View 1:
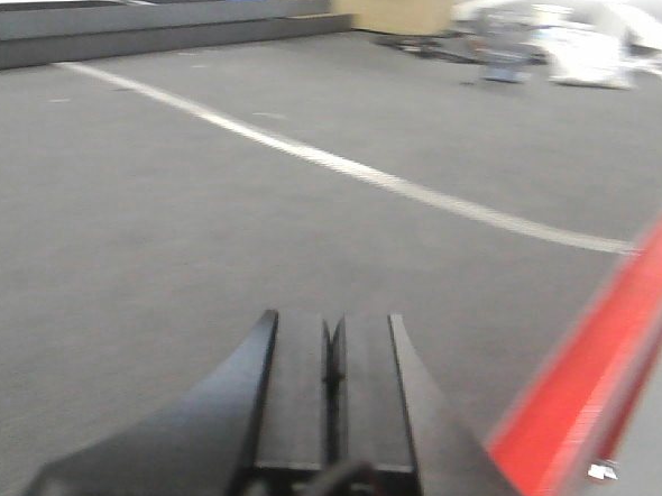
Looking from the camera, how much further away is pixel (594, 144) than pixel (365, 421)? about 69.1cm
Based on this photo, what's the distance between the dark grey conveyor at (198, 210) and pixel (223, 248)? about 6.0cm
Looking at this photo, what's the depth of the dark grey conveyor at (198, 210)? about 45.4cm
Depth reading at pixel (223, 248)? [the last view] about 41.2cm
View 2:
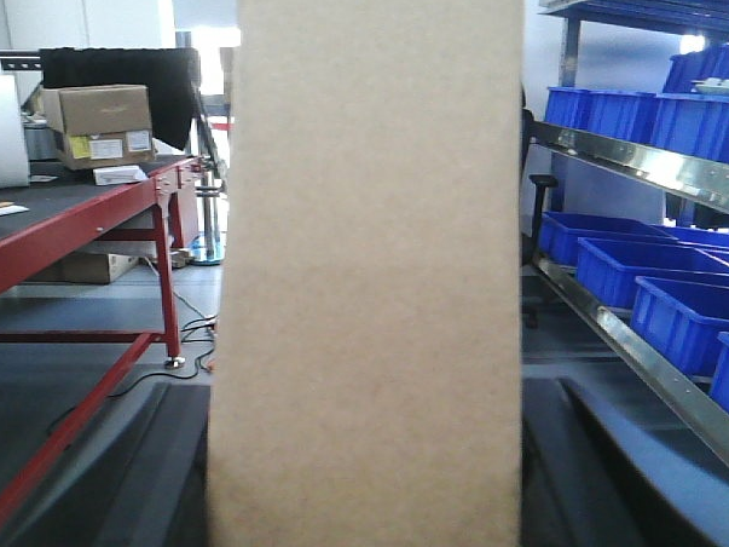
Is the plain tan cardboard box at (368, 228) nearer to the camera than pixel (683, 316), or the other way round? the plain tan cardboard box at (368, 228)
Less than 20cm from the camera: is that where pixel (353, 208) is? yes
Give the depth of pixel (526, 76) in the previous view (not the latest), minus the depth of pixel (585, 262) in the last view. -88.1cm
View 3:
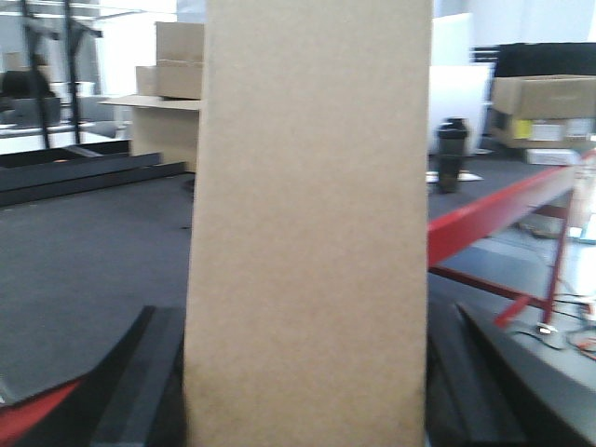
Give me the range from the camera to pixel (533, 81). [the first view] about 121.7cm
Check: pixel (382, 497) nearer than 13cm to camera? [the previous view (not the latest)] yes
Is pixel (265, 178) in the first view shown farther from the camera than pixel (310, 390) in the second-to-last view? yes
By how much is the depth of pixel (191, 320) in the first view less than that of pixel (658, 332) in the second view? 128.8cm
